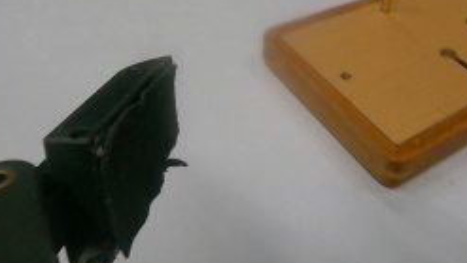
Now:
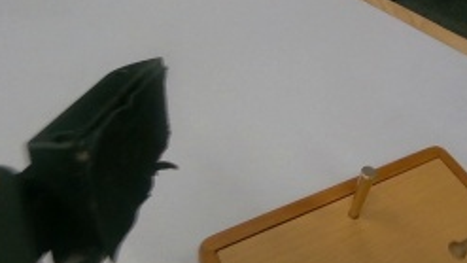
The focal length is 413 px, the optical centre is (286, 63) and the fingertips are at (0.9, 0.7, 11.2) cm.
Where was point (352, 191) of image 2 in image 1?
out of view
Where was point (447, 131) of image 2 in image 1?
out of view
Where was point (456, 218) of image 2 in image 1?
out of view
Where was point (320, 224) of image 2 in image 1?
[359, 17]
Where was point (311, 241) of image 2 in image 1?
[354, 25]
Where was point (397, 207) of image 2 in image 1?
[420, 5]
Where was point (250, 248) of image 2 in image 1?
[306, 32]
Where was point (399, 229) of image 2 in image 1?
[424, 16]
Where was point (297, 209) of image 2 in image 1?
[339, 10]
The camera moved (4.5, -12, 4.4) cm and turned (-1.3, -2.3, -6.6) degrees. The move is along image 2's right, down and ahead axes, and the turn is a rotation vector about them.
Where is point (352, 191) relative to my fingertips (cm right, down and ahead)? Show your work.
Match in image 1: out of view, so can't triangulate
Depth ≈ 24.7 cm
Right of the camera = (x - centre x) * depth / focal length = (352 - 286) * 24.7 / 413 = 3.9 cm
Down from the camera = (y - centre y) * depth / focal length = (191 - 63) * 24.7 / 413 = 7.7 cm
From the fingertips = (right, down, depth) - fingertips = (3.9, 7.7, 24.7) - (0.9, 0.7, 11.2) = (3.0, 7.0, 13.5) cm
Between the fingers? no
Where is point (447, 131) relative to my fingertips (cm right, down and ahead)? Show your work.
Match in image 1: out of view, so can't triangulate
Depth ≈ 32.1 cm
Right of the camera = (x - centre x) * depth / focal length = (447 - 286) * 32.1 / 413 = 12.5 cm
Down from the camera = (y - centre y) * depth / focal length = (131 - 63) * 32.1 / 413 = 5.3 cm
From the fingertips = (right, down, depth) - fingertips = (12.5, 5.3, 32.1) - (0.9, 0.7, 11.2) = (11.6, 4.6, 20.9) cm
Between the fingers? no
